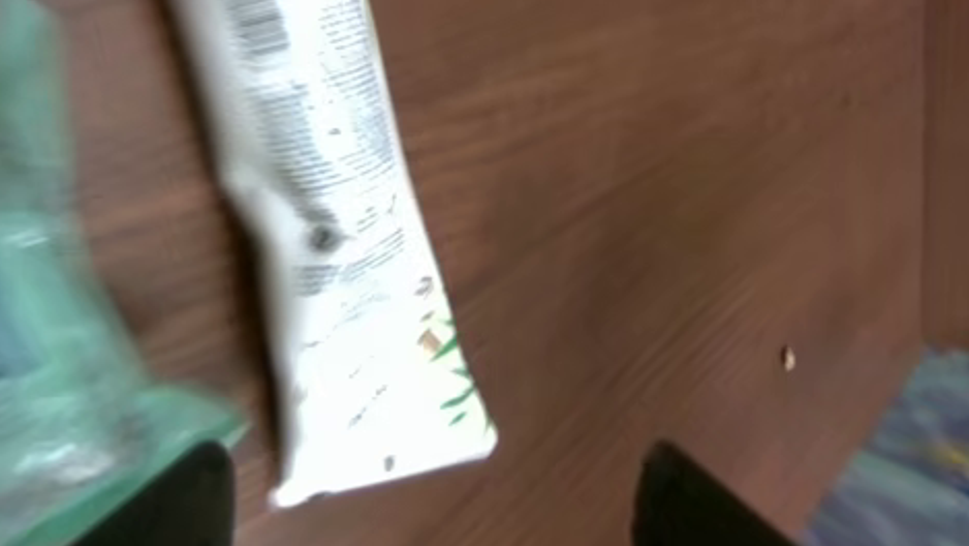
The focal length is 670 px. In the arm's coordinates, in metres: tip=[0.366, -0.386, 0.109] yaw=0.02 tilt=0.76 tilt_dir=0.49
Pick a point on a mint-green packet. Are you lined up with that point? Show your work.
Mint-green packet: pixel (7, 427)
Spot straight below the gripper: (140, 313)
Offset right in the picture ~ -0.039 m
Offset up in the picture ~ -0.008 m
Picture right, in the arm's axes = (cos(yaw), sin(yaw)) = (cos(0.02), sin(0.02)) = (1.000, 0.020)
Picture up, in the arm's axes = (-sin(yaw), cos(yaw)) = (-0.020, 1.000)
Move = offset right * picture right + offset up * picture up = -0.039 * (1.000, 0.020) + (-0.008) * (-0.020, 1.000) = (-0.039, -0.009) m
Target = tip + move = (0.366, -0.386) + (-0.039, -0.009) = (0.327, -0.395) m
Distance to move = sqrt((-0.039)**2 + (-0.009)**2) = 0.040 m
Lined up (within 0.02 m)? 0.040 >= 0.02, so no
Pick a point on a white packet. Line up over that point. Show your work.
White packet: pixel (385, 416)
Spot straight below the gripper: (140, 313)
Offset right in the picture ~ 0.063 m
Offset up in the picture ~ -0.036 m
Picture right, in the arm's axes = (cos(yaw), sin(yaw)) = (cos(0.02), sin(0.02)) = (1.000, 0.020)
Picture up, in the arm's axes = (-sin(yaw), cos(yaw)) = (-0.020, 1.000)
Move = offset right * picture right + offset up * picture up = 0.063 * (1.000, 0.020) + (-0.036) * (-0.020, 1.000) = (0.064, -0.035) m
Target = tip + move = (0.366, -0.386) + (0.064, -0.035) = (0.430, -0.421) m
Distance to move = sqrt(0.064**2 + (-0.035)**2) = 0.073 m
Lined up before moving (within 0.02 m)? 0.073 >= 0.02, so no
